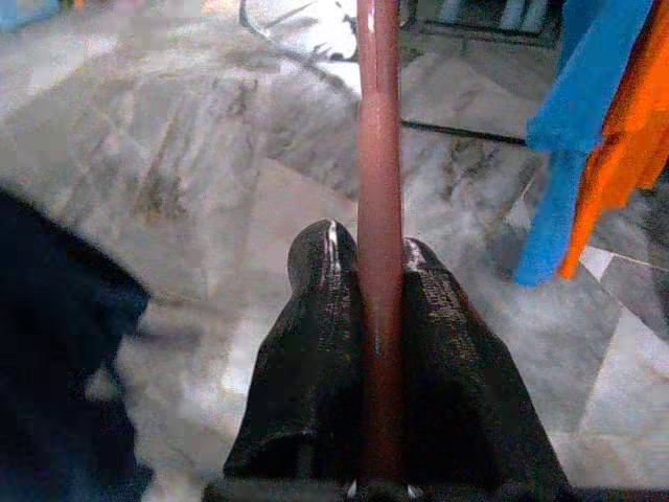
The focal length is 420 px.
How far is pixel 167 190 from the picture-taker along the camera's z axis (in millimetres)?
1080

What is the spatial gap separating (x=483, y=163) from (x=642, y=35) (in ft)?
2.185

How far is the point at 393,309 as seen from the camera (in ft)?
0.232

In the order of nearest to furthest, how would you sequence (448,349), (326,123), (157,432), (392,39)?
(448,349) < (392,39) < (157,432) < (326,123)

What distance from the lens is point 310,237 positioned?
10.3 cm

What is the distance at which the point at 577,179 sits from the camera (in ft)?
2.126

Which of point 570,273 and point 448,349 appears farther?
point 570,273

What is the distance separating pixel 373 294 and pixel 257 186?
3.476ft

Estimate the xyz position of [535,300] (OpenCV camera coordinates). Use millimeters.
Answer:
(421, 115, 884)

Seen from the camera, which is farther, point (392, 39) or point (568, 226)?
point (568, 226)

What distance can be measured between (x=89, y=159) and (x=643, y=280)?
1.407 m

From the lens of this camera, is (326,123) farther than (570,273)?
Yes

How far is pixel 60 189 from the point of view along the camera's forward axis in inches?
42.32

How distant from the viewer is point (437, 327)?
0.210 ft

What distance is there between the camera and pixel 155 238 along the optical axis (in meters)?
0.976

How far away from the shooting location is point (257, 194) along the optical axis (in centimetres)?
108.1

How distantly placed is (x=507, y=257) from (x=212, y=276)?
0.656 metres

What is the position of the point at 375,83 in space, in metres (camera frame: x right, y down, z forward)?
(0.008, -0.033, 0.087)

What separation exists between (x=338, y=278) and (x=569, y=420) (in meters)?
0.827

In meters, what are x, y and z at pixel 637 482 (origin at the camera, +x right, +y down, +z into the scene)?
(0.481, 0.377, 0.675)

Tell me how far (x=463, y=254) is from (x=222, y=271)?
0.539m

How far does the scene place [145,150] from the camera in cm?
119.1

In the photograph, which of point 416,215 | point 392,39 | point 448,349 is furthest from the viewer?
point 416,215
